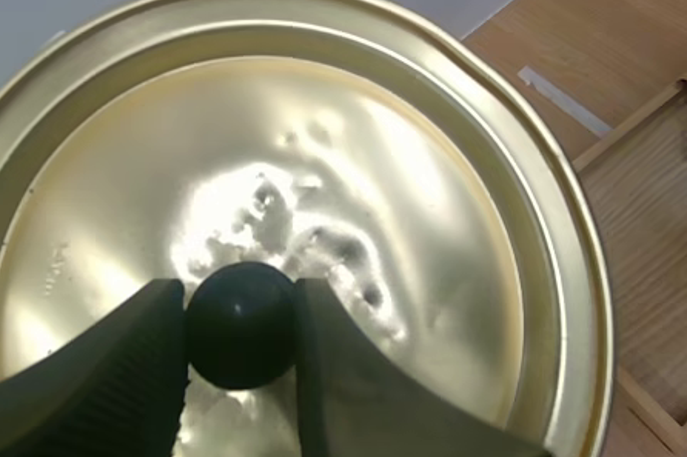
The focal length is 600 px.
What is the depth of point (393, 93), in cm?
16.3
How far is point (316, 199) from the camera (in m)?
0.158
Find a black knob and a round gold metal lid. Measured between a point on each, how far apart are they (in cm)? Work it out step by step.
Black knob: pixel (239, 313), depth ≈ 12.1 cm
Round gold metal lid: pixel (298, 125), depth ≈ 16.3 cm
Difference in the image plane ≈ 4.1 cm
Depth difference = 16.3 − 12.1 = 4.2 cm
Straight-line distance = √(difference in the image plane² + depth difference²) = √(4.1² + 4.2²) = 5.9 cm
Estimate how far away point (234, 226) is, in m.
0.158
